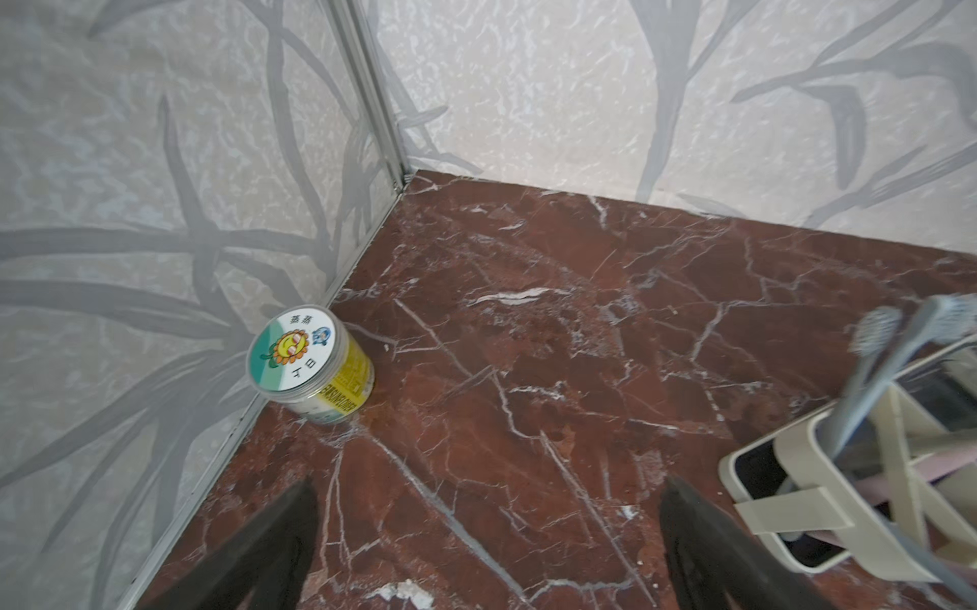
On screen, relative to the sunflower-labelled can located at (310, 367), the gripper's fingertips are lower.
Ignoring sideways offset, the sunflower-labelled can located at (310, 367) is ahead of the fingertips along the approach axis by 17 cm.
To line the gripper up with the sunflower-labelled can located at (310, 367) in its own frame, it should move 15 cm to the left and 9 cm down.
